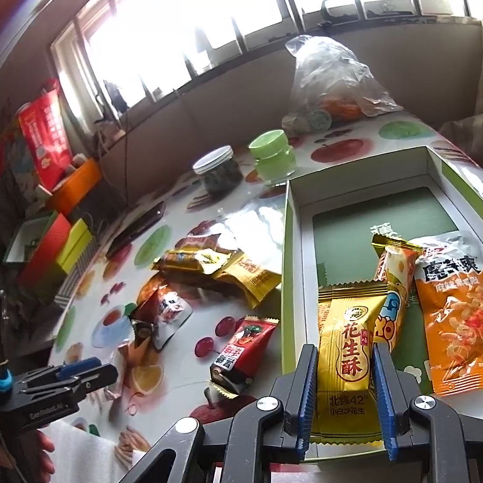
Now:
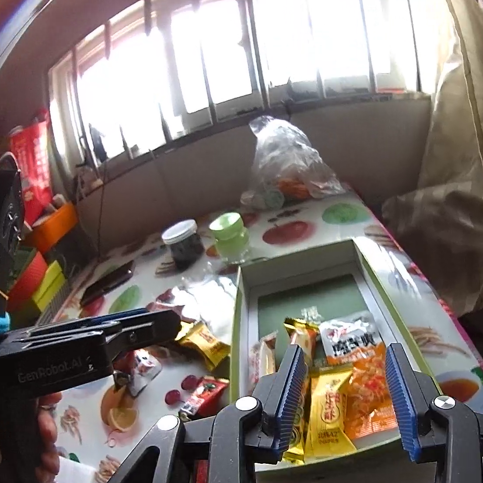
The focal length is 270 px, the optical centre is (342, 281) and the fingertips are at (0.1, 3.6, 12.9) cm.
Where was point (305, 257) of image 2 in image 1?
[368, 167]
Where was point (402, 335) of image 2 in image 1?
out of view
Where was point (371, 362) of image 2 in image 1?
[474, 291]
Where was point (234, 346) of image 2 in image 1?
[286, 275]
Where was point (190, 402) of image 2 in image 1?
[226, 352]
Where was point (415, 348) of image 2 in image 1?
out of view
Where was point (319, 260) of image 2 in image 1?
[385, 172]
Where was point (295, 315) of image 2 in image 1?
[363, 234]
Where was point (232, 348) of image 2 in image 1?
[283, 277]
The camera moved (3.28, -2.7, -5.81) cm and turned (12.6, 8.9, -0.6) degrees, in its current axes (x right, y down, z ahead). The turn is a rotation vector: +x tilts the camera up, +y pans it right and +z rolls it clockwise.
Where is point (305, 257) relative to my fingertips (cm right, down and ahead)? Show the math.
In image 1: (368, 167)
Lens distortion: too large to triangulate
Depth ≈ 33.2 cm
Right of the camera = (x - centre x) * depth / focal length = (305 - 342) * 33.2 / 270 = -4.5 cm
Down from the camera = (y - centre y) * depth / focal length = (257 - 281) * 33.2 / 270 = -3.0 cm
From the fingertips = (right, down, depth) - fingertips = (-4.5, -3.0, 33.2) - (0.1, 3.6, 12.9) = (-4.6, -6.6, 20.3) cm
Would the fingertips close on that exact spot? no
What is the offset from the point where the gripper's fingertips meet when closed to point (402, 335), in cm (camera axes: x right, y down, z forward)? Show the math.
In image 1: out of view, so can't triangulate
Depth ≈ 22.2 cm
Right of the camera ≈ 5.1 cm
Down from the camera ≈ 4.6 cm
From the fingertips = (right, down, depth) - fingertips = (5.1, 4.6, 22.2) - (0.1, 3.6, 12.9) = (5.0, 1.0, 9.3) cm
Would the fingertips close on that exact spot? no
